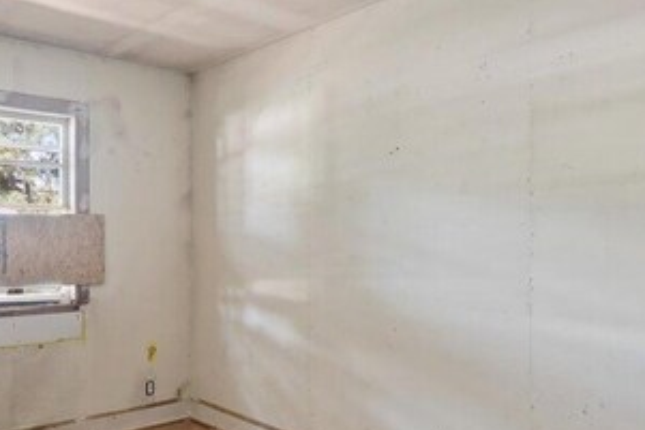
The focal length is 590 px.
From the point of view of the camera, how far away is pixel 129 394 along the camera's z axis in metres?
3.90

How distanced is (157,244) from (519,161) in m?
2.57

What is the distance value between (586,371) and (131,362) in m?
2.85

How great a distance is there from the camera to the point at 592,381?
2.35 m

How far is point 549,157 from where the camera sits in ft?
8.33

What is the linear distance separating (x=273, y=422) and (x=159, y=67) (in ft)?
8.50

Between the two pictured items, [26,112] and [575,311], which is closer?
[575,311]

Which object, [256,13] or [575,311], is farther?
[256,13]

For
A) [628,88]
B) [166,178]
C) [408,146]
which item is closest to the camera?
[628,88]

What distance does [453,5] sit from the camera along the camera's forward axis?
9.41 ft

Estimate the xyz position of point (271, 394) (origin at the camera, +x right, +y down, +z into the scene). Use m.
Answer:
(-0.34, 1.15, 3.65)

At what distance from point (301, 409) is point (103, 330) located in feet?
4.75

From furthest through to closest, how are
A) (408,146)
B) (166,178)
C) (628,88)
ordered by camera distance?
(166,178) > (408,146) > (628,88)

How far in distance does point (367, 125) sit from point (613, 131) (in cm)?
121

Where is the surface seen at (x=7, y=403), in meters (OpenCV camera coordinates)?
(-1.92, 1.15, 3.31)

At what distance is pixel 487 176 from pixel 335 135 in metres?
0.96

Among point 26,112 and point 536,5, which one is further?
point 26,112

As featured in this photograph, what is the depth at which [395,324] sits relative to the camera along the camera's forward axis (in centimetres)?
300

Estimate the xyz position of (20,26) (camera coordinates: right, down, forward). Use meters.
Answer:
(-1.76, -1.09, 3.28)

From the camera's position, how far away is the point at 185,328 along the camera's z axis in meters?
4.28

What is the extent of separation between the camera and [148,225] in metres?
4.09

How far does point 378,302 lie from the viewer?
10.1 feet

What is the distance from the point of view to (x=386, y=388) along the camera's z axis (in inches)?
119
